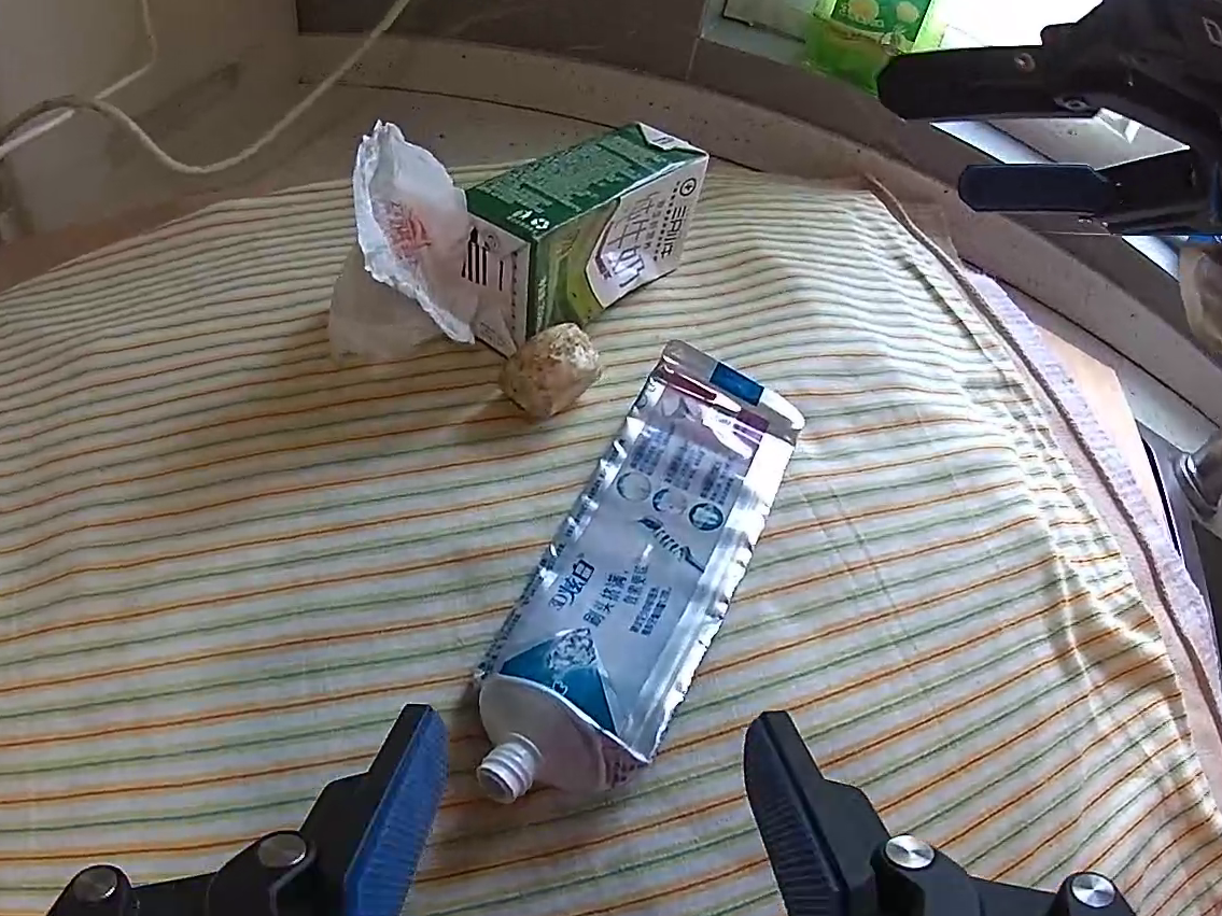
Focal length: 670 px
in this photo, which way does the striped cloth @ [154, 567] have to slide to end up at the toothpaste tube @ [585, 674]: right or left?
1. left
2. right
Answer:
2
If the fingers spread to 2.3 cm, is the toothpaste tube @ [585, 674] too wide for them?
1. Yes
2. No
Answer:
1
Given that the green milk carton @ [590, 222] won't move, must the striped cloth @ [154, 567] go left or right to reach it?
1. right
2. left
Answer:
1
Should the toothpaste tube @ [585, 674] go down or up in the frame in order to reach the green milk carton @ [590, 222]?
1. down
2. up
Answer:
2
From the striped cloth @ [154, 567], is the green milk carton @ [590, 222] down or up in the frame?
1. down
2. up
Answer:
2
